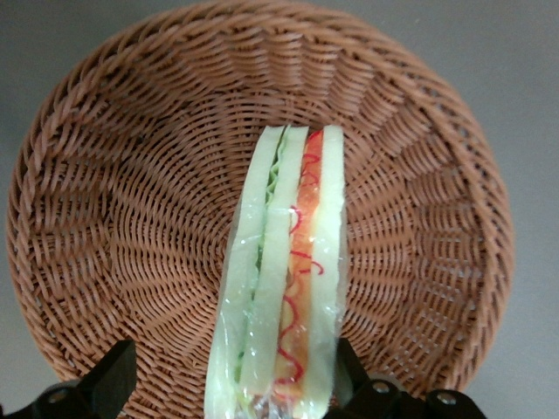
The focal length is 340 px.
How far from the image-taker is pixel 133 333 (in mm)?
251

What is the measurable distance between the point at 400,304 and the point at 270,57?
7.15 inches

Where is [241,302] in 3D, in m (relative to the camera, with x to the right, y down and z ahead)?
(-0.017, 0.037, 0.143)

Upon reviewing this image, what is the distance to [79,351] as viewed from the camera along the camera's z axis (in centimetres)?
23.0

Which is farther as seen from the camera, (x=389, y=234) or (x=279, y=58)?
(x=389, y=234)

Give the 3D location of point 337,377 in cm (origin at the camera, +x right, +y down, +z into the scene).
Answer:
(2.2, 6.5, 13.4)

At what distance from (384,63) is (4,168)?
0.266m

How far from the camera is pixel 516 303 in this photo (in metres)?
0.249

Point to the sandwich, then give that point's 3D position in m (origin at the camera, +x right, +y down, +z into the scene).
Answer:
(284, 280), at (0.001, 0.029, 0.145)

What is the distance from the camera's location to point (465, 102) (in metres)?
0.220

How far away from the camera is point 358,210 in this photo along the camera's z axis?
219mm

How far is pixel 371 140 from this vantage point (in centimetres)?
21.2

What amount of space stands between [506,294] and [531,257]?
3.14 inches

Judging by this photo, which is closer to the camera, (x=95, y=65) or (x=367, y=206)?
(x=95, y=65)

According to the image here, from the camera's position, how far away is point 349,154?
0.211 m

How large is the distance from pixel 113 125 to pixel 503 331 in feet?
1.014

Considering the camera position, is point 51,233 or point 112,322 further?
point 112,322

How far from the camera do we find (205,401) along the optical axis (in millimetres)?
135
